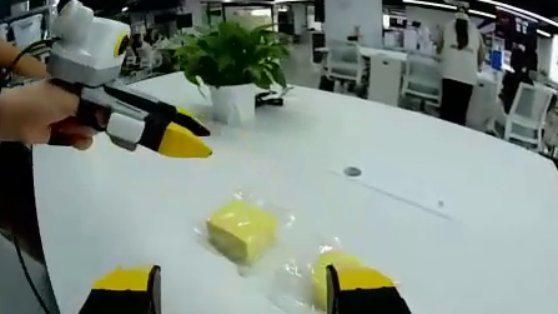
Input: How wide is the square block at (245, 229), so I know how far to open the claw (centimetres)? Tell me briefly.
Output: Around 9.5cm across.
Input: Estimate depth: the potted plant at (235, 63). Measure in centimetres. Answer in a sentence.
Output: It's roughly 75.1cm from the lens.
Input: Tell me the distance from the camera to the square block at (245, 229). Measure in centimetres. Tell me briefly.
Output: Close to 36.9cm.
